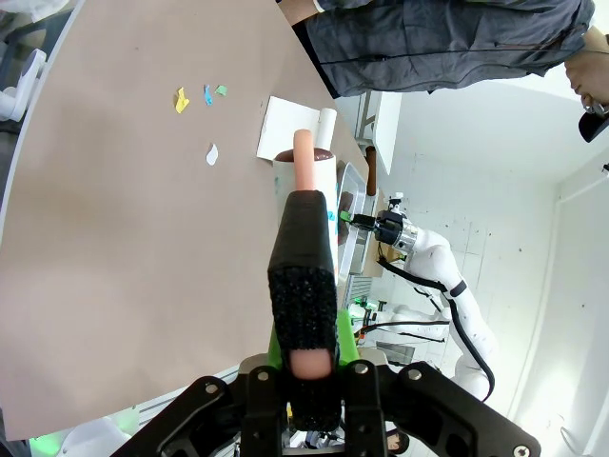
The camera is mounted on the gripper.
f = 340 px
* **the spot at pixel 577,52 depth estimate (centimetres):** 56.7
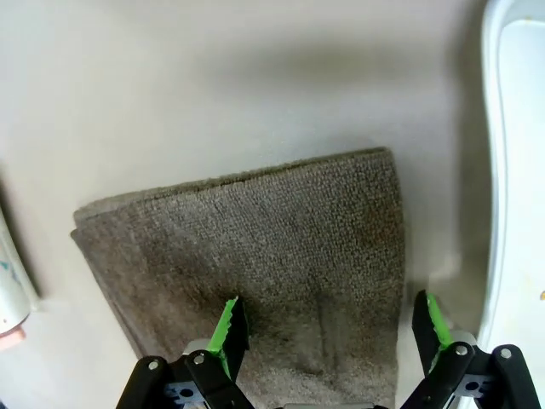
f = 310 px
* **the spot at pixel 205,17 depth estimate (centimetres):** 11.3
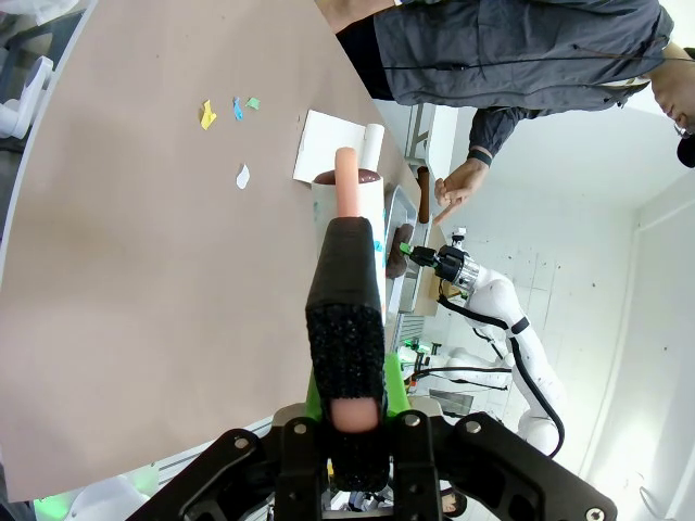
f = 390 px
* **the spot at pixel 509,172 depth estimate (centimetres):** 381.4
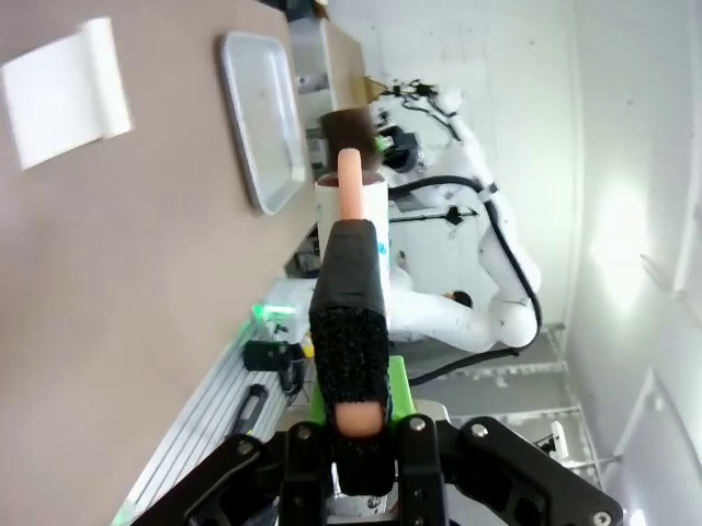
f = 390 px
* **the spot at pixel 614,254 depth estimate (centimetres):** 273.1
